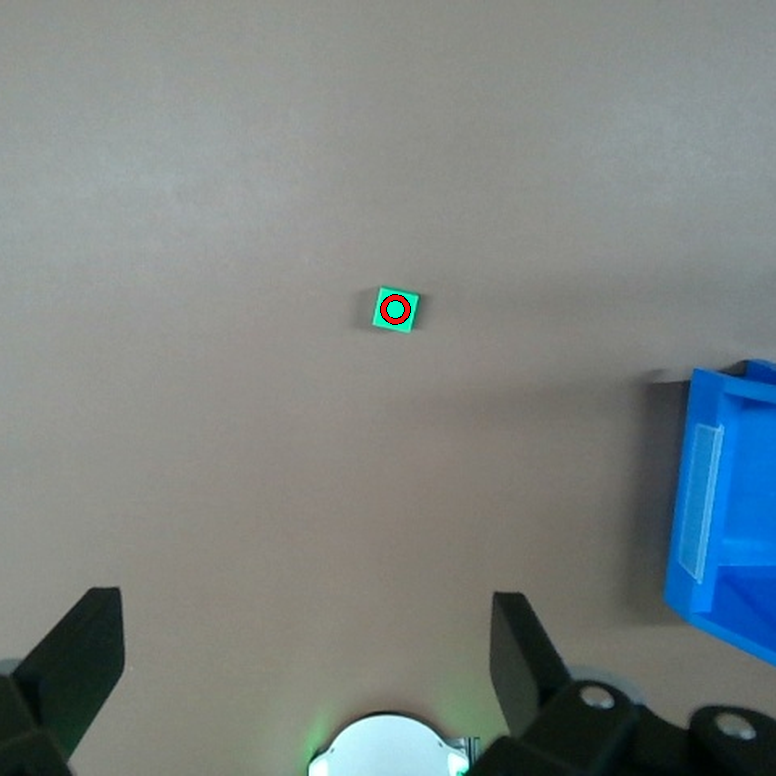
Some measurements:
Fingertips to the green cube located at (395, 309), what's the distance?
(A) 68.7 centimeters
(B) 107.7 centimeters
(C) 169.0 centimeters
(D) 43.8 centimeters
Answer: D
